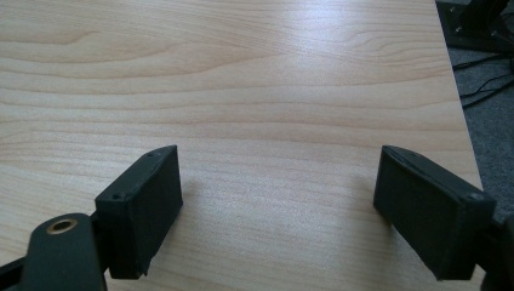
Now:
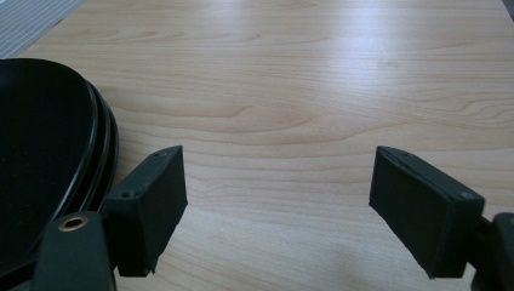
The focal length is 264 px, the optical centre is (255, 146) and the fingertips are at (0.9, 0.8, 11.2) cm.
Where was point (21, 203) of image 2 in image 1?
out of view
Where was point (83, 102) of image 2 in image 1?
out of view
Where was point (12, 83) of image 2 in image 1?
out of view
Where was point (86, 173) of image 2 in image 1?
out of view
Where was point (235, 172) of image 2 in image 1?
[50, 112]
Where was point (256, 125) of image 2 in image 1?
[96, 54]
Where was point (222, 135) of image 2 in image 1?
[47, 65]
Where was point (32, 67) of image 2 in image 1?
out of view
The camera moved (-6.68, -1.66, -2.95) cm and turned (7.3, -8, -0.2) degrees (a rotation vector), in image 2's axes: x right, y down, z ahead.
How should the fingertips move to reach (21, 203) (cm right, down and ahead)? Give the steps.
In image 1: out of view, so can't triangulate
Depth by eye ≈ 13.4 cm
Right of the camera = (x - centre x) × depth / focal length = (21 - 255) × 13.4 / 264 = -11.9 cm
Down from the camera = (y - centre y) × depth / focal length = (203 - 146) × 13.4 / 264 = 2.9 cm
Offset = (right, down, depth) - fingertips = (-11.9, 2.9, 13.4) - (0.9, 0.8, 11.2) = (-12.8, 2.1, 2.2) cm
Between the fingers? no
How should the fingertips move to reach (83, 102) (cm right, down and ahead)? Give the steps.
In image 1: out of view, so can't triangulate
Depth by eye ≈ 15.8 cm
Right of the camera ≈ -10.5 cm
Down from the camera ≈ -2.6 cm
Offset = (right, down, depth) - fingertips = (-10.5, -2.6, 15.8) - (0.9, 0.8, 11.2) = (-11.4, -3.4, 4.6) cm
Between the fingers? no
